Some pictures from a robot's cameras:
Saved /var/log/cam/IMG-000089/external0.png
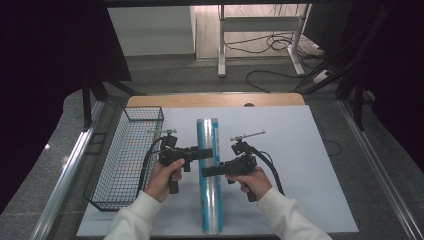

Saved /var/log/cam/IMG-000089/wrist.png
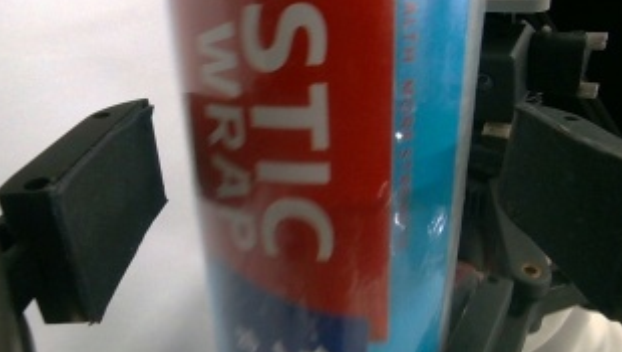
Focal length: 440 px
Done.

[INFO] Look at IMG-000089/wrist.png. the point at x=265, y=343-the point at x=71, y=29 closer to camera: the point at x=265, y=343
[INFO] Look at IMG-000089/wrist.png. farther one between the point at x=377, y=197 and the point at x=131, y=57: the point at x=131, y=57
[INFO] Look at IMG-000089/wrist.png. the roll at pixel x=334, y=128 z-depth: 0.07 metres
